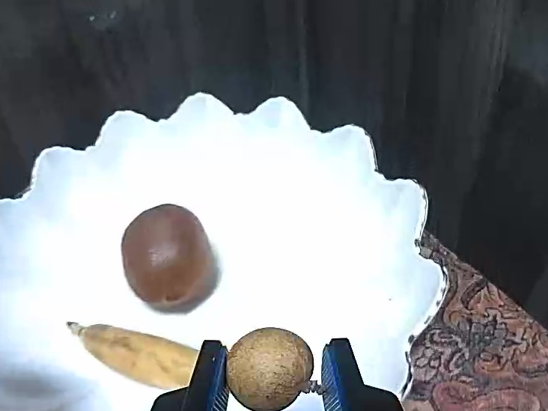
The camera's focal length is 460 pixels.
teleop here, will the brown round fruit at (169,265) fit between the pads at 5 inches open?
yes
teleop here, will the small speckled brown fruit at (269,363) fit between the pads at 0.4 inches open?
no
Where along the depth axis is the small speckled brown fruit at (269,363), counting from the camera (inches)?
roughly 4.4 inches
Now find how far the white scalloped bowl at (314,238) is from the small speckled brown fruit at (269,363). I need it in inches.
roughly 7.6 inches
